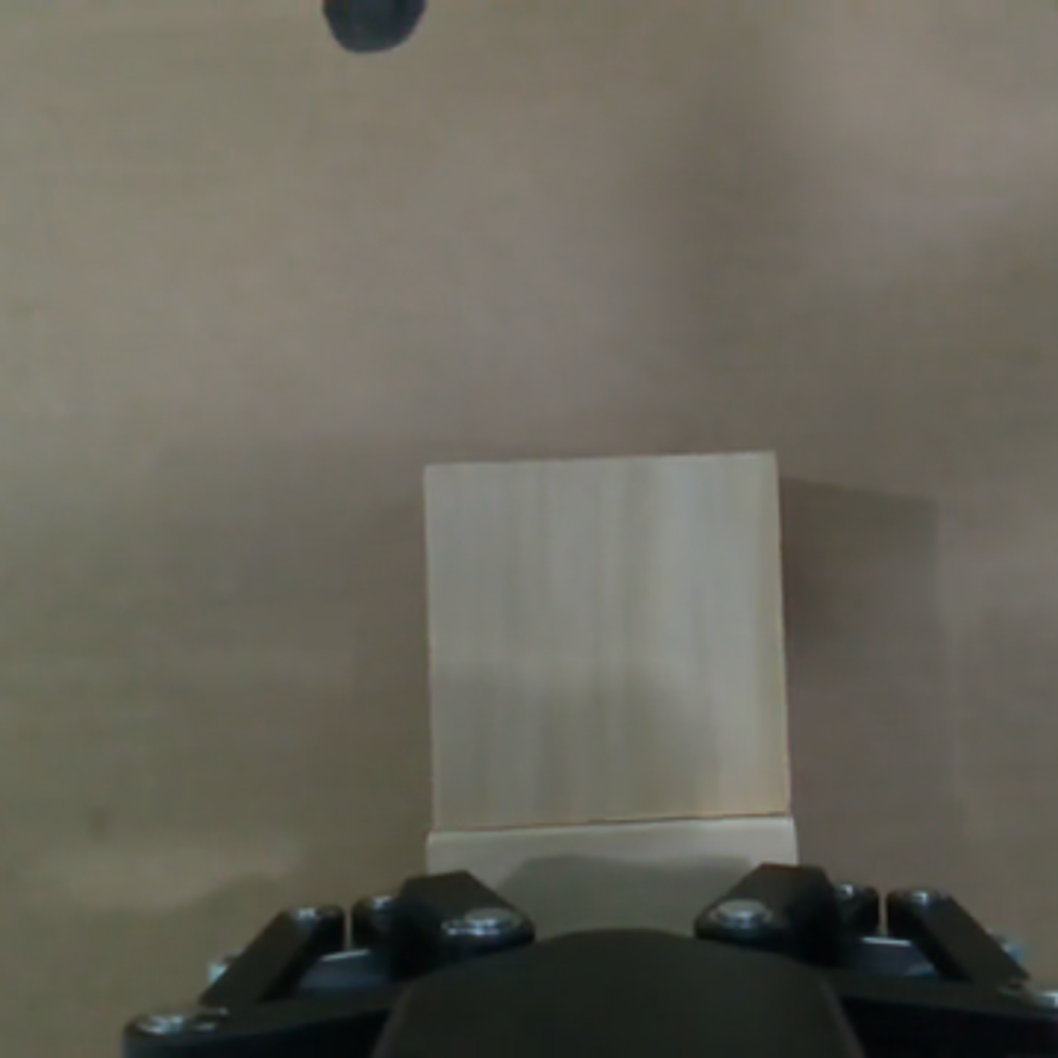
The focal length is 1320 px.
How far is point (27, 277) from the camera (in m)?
0.28
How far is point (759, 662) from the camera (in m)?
0.22
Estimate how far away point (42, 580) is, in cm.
27.5
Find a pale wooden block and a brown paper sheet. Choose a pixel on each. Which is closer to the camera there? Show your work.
Pale wooden block: at (606, 627), depth ~ 22.0 cm
Brown paper sheet: at (201, 268), depth ~ 27.7 cm
Depths: 22.0 < 27.7
Closer: pale wooden block
